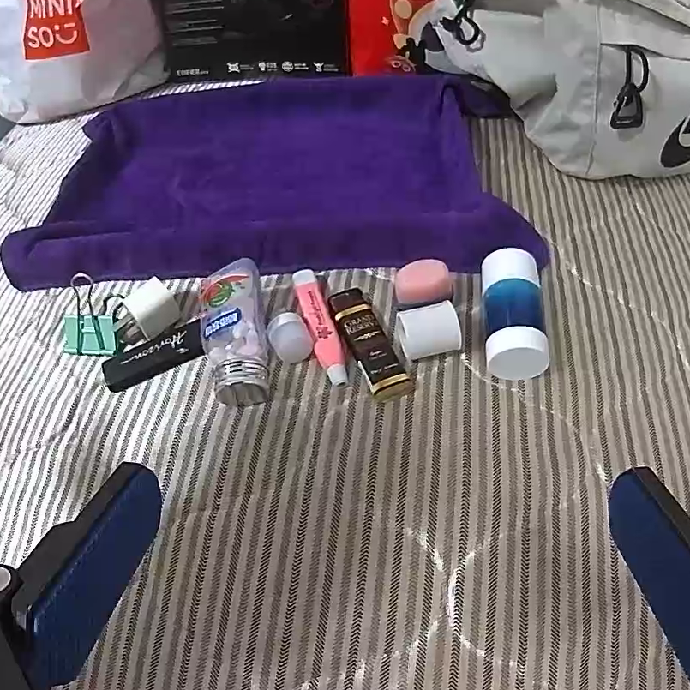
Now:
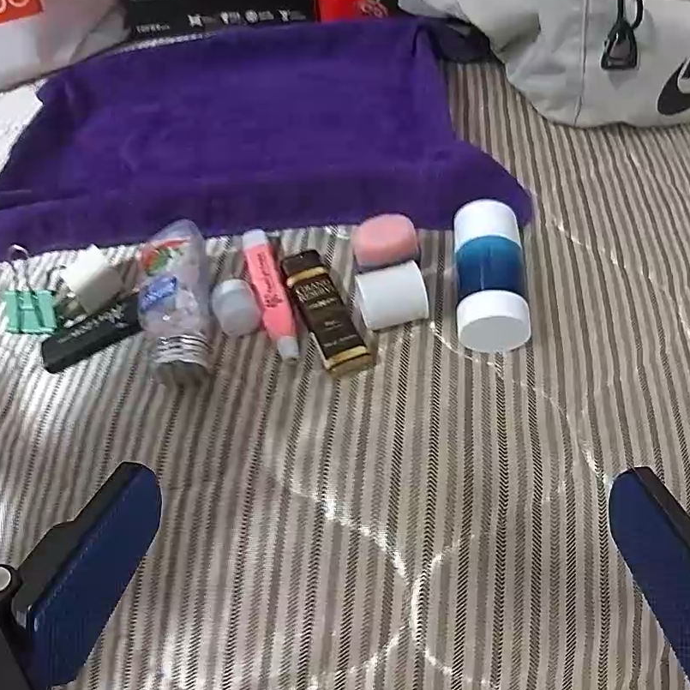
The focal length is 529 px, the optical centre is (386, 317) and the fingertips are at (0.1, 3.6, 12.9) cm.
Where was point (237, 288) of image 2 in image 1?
[292, 320]
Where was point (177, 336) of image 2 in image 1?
[238, 361]
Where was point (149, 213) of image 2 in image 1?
[202, 250]
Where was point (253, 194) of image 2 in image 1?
[297, 237]
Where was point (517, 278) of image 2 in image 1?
[538, 315]
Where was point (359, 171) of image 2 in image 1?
[394, 219]
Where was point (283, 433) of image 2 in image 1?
[334, 448]
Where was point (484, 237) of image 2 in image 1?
[508, 279]
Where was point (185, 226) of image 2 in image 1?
[245, 263]
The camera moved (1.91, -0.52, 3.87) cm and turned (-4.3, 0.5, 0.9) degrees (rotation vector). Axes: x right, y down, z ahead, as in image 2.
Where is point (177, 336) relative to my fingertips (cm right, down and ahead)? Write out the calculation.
Match in image 1: (238, 361)
Lens distortion: too large to triangulate
Depth ≈ 24.1 cm
Right of the camera ≈ -10.1 cm
Down from the camera ≈ 0.9 cm
From the fingertips = (right, down, depth) - fingertips = (-10.1, 0.9, 24.1) - (0.1, 3.6, 12.9) = (-10.2, -2.7, 11.2) cm
Would closing now pinch that exact spot? no
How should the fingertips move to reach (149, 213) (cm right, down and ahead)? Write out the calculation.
Match in image 1: (202, 250)
Lens distortion: too large to triangulate
Depth ≈ 29.1 cm
Right of the camera ≈ -14.2 cm
Down from the camera ≈ -6.2 cm
From the fingertips = (right, down, depth) - fingertips = (-14.2, -6.2, 29.1) - (0.1, 3.6, 12.9) = (-14.3, -9.8, 16.2) cm
Would closing now pinch that exact spot? no
